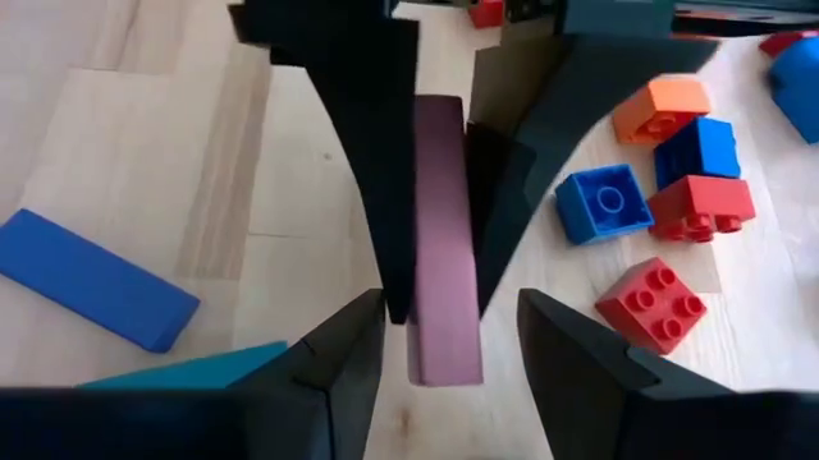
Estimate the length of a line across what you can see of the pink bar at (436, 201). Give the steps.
True span ≈ 6.9 cm
Opposite edges: (431, 96), (446, 385)
Apparent span = sqrt((446 - 431)^2 + (385 - 96)^2) = 289 px
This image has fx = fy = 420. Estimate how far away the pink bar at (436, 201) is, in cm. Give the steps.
Depth = focal length * true span / apparent span = 420 * 6.9 / 289 = 10.0 cm
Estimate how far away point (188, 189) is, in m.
0.186
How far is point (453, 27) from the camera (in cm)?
24.2
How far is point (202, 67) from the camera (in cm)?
20.9
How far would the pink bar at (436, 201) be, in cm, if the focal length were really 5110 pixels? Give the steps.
Depth = focal length * true span / apparent span = 5110 * 6.9 / 289 = 122.0 cm
